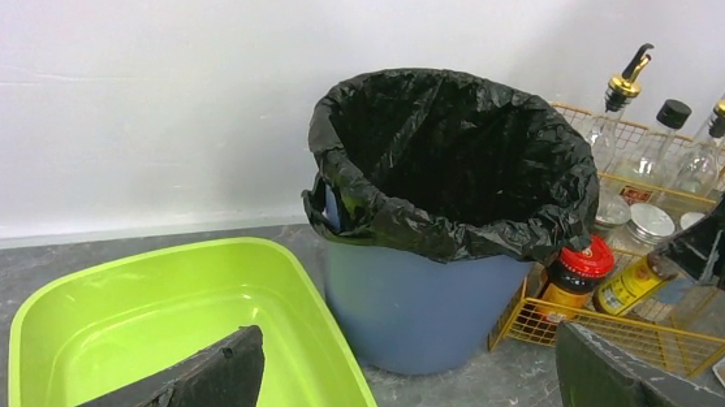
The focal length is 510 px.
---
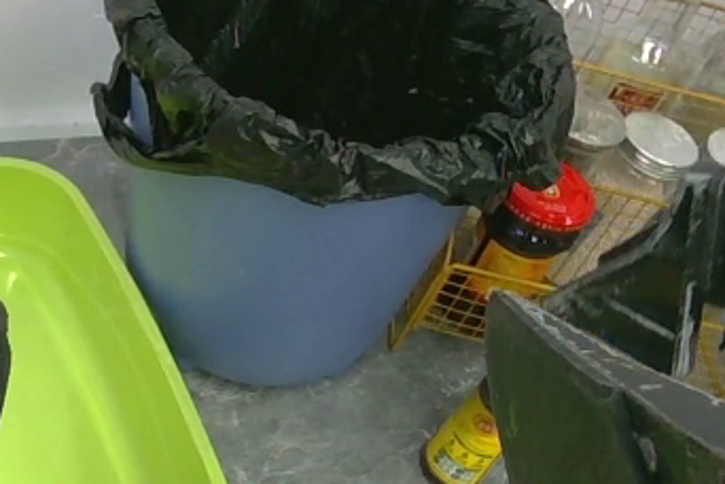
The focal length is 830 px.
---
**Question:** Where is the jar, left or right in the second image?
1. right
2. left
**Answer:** 1

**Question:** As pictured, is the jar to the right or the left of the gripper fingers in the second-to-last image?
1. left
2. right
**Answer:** 2

